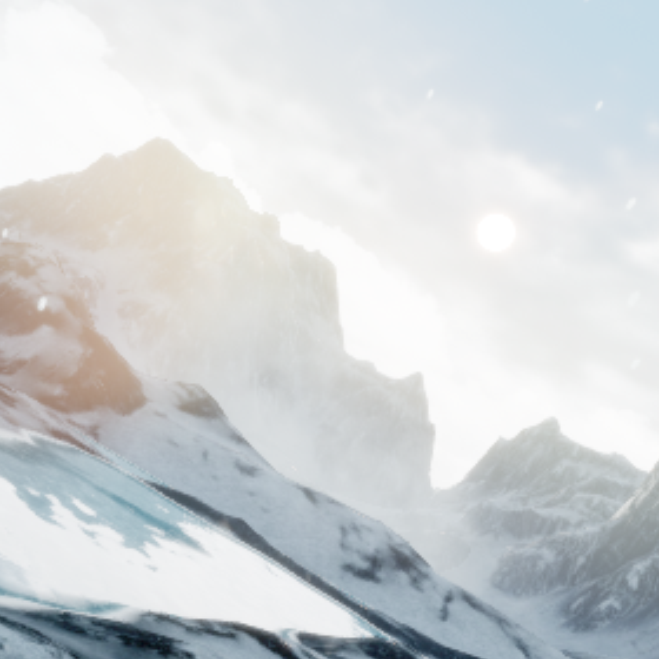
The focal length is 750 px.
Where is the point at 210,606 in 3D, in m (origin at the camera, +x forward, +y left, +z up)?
(16.91, 2.55, -5.72)

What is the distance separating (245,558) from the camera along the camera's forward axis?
25787 mm

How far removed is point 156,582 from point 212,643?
4.76 m

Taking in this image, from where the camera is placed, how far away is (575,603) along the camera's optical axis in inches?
2192

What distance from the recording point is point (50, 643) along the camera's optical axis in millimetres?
7269

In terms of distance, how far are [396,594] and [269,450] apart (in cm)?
4798

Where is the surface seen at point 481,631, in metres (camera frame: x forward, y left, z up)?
(33.63, -6.33, -12.35)

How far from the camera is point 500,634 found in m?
34.1

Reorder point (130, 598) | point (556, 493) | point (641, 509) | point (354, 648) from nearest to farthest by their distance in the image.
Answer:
point (130, 598)
point (354, 648)
point (641, 509)
point (556, 493)

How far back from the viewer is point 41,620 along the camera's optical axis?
29.6 feet

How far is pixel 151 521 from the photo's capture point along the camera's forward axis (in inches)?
846

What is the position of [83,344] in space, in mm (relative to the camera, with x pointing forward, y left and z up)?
(36462, 11851, -484)

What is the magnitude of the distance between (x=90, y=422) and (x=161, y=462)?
356 centimetres

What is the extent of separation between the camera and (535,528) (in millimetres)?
70171

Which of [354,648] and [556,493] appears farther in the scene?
[556,493]

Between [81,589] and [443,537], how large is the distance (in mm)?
55512

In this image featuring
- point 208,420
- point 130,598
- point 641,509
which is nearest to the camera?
point 130,598

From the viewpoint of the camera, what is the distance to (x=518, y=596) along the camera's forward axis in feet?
192

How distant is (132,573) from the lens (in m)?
15.8

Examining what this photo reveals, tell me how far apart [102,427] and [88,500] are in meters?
14.4

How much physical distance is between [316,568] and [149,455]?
8568 millimetres

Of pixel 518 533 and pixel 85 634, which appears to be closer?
pixel 85 634

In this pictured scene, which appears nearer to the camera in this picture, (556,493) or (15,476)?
(15,476)
